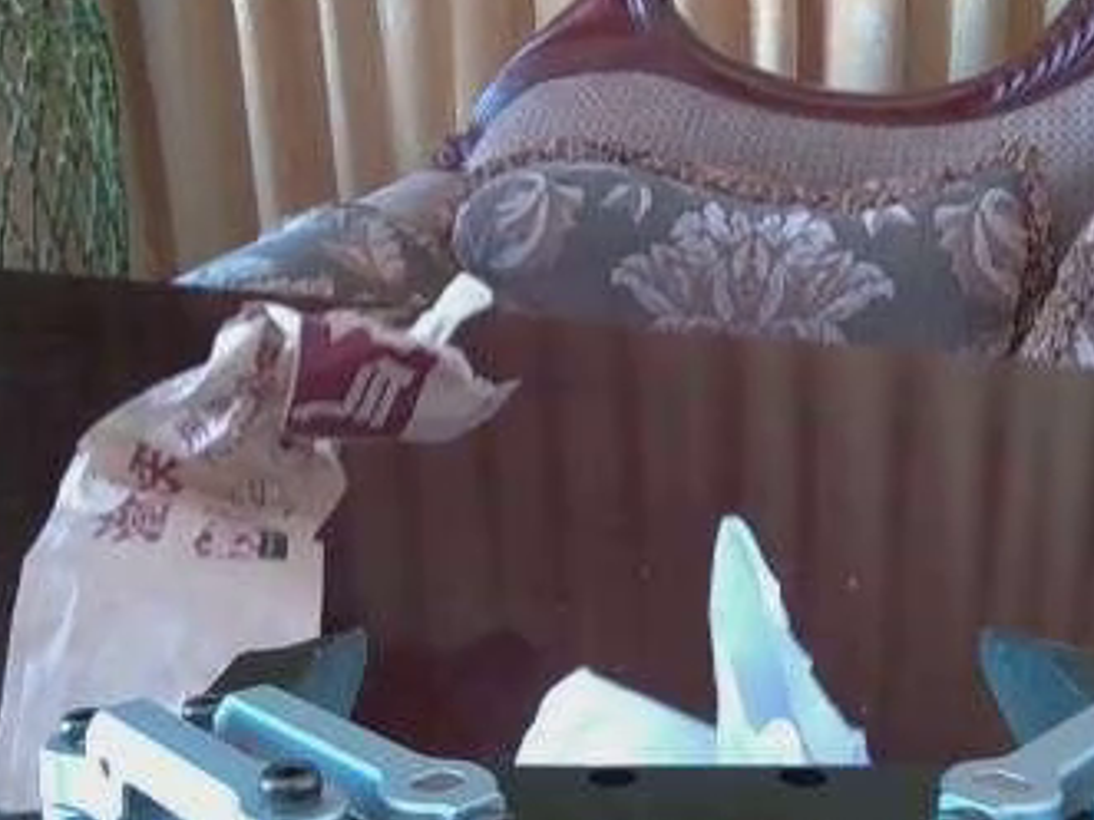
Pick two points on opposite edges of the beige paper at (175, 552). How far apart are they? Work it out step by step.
Actual size ~ 13.2 cm
Opposite edges: (2, 687), (449, 340)
Size in the image = sqrt((449 - 2)**2 + (687 - 340)**2) = 566 px
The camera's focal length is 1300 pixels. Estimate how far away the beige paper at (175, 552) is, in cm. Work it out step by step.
Distance from the camera = focal length * actual size / size in the image = 1300 * 13.2 / 566 = 30.3 cm
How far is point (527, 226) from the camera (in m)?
1.54
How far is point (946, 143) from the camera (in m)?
1.55
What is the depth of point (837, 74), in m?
2.18
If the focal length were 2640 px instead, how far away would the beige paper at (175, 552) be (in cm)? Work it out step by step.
Distance from the camera = focal length * actual size / size in the image = 2640 * 13.2 / 566 = 61.6 cm
